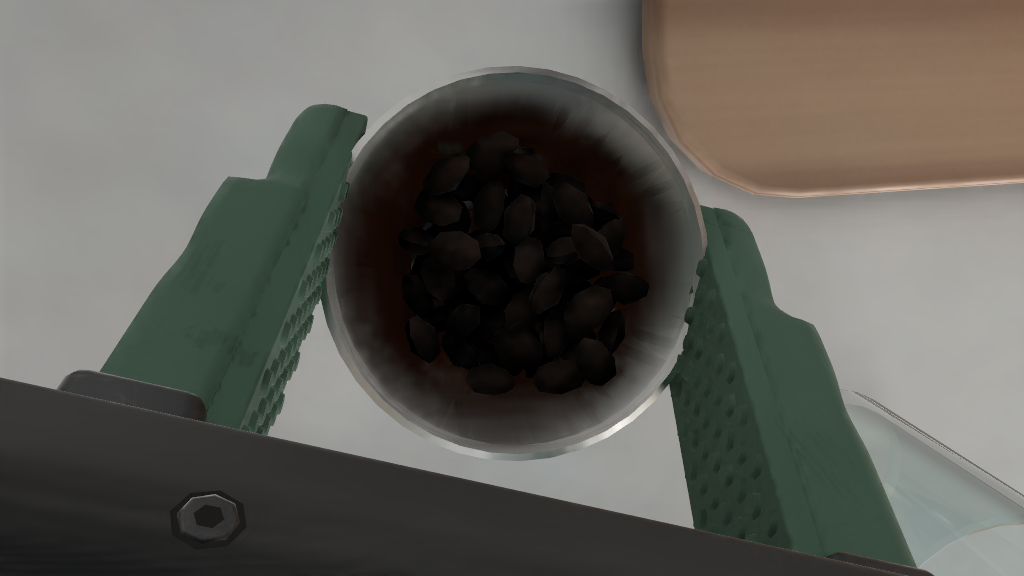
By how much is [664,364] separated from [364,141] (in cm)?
5.7

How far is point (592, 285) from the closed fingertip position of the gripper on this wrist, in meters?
0.019

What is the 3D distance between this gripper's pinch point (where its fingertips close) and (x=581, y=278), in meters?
0.016

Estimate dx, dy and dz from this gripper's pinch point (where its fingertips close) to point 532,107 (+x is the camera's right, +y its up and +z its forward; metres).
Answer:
(0.002, 0.015, -0.011)

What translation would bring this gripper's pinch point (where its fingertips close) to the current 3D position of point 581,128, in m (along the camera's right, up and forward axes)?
(0.010, 0.012, -0.008)

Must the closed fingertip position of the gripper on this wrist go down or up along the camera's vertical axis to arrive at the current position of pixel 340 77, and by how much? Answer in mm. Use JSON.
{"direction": "up", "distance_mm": 52}

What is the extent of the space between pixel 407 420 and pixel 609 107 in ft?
0.186

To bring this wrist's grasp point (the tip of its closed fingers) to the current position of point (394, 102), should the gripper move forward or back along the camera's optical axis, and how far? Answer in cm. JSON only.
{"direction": "forward", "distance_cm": 12.7}

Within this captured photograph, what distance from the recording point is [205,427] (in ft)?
0.211

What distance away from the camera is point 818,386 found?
4.48 inches

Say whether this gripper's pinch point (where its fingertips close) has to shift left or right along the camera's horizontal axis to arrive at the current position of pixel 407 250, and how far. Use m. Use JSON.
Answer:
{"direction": "left", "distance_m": 0.019}

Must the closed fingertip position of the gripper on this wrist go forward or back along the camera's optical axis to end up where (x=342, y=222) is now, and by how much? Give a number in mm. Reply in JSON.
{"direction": "back", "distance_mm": 20}

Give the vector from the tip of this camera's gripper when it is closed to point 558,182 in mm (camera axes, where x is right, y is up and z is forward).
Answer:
(6, 4, -8)

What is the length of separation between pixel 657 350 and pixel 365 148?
5.5 cm

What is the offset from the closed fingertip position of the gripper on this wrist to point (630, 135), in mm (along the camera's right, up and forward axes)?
(17, 10, -13)

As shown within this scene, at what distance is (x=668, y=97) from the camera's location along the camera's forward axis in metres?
0.273

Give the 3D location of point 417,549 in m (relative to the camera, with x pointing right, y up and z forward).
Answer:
(-0.006, -0.018, 0.061)

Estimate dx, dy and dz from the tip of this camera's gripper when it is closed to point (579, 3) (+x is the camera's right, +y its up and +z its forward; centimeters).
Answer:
(2.0, 7.6, 12.6)

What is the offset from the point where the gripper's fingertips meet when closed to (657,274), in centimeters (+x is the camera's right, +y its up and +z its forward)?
(2.3, -1.1, -0.6)

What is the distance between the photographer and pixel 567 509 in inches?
2.66
